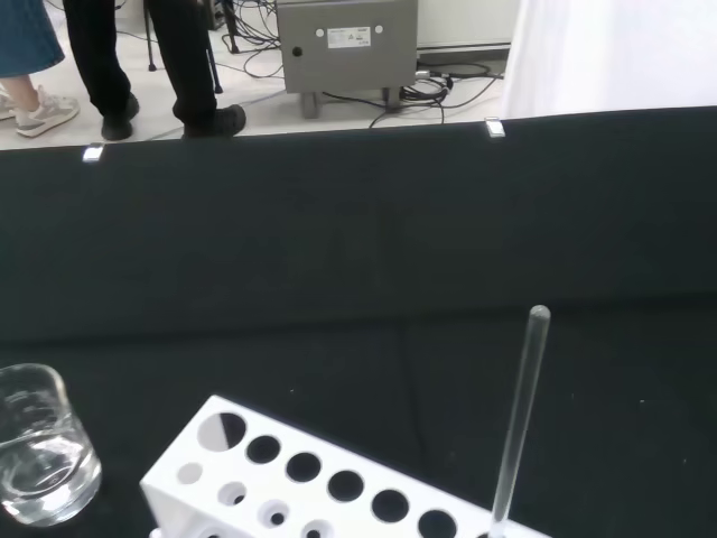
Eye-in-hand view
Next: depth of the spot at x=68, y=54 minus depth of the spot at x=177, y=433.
about 93.8 in
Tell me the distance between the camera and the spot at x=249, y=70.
about 110.8 in
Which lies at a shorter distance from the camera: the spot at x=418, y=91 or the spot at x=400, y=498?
the spot at x=400, y=498
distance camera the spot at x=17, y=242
about 28.6 in
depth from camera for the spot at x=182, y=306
about 25.5 in
